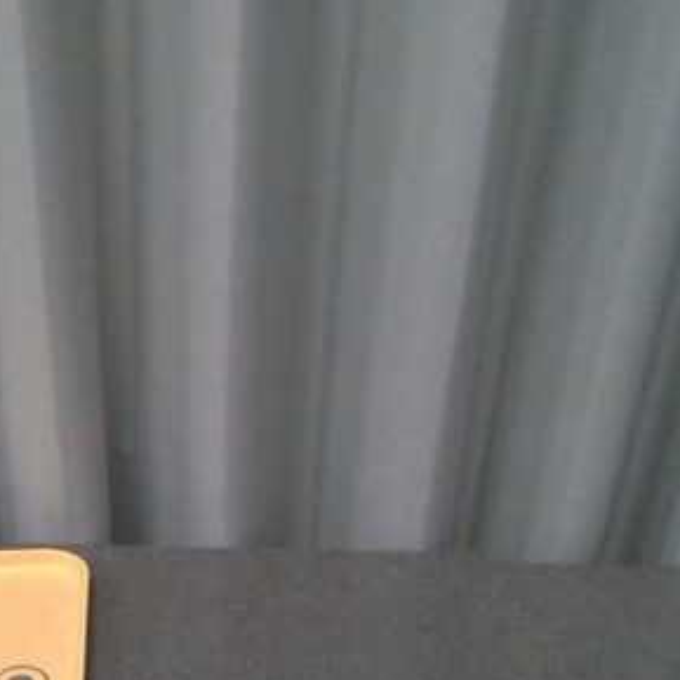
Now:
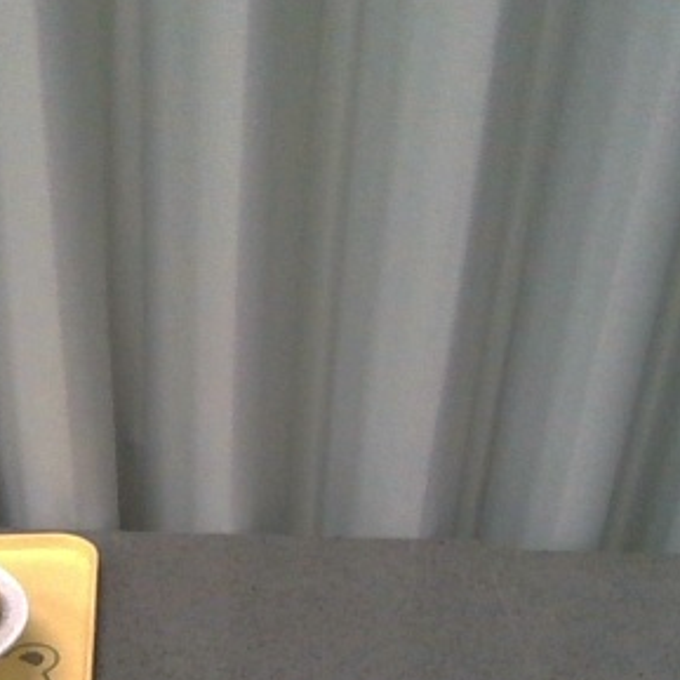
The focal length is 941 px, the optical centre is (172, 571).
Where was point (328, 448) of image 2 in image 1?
[324, 459]
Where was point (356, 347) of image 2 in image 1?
[353, 356]
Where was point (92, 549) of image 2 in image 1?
[83, 564]
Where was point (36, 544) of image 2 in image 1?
[24, 560]
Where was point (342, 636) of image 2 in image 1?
[340, 656]
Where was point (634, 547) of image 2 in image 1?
[637, 559]
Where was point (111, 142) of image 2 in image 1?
[100, 146]
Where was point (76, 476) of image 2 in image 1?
[66, 490]
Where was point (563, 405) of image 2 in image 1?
[566, 416]
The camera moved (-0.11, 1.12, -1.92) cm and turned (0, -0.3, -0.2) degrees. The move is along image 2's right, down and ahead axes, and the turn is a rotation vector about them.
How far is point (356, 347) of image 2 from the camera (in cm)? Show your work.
In image 1: (353, 356)
Lens distortion: small
Corrected for the turn = (353, 356) rotated by (0, 0.3, 0.2) degrees = (359, 356)
Shift in y = 356 - 347 = 9 px, too small to triangulate
Estimated depth: about 67.7 cm
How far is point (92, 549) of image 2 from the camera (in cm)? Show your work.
In image 1: (83, 564)
Lens distortion: small
Corrected for the turn = (83, 564) rotated by (0, 0.3, 0.2) degrees = (88, 564)
Shift in y = 564 - 549 = 15 px
Pixels from centre = 564 - 571 = -7 px
Depth = (focal length * move down - pixels from centre * move ahead) / shift = (941 * 1.12 - (-7) * (-1.92)) / 15 = (1053.92 - 13.44) / 15 = 1040.48 / 15 = 69.4 cm
